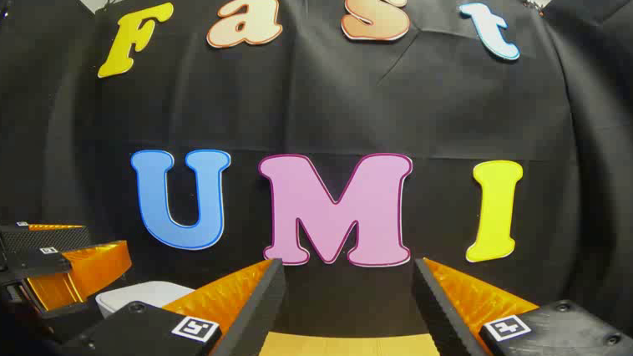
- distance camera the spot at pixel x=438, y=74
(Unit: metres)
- 0.549 m from the camera.
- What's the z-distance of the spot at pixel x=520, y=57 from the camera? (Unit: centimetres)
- It's roughly 52.0 cm from the lens.
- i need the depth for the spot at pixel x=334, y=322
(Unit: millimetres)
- Around 597 mm.
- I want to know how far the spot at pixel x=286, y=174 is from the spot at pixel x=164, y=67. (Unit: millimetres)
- roughly 483 mm
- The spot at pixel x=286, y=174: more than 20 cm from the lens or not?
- Yes
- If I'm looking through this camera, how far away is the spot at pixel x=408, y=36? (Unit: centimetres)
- 56.2 cm, roughly.
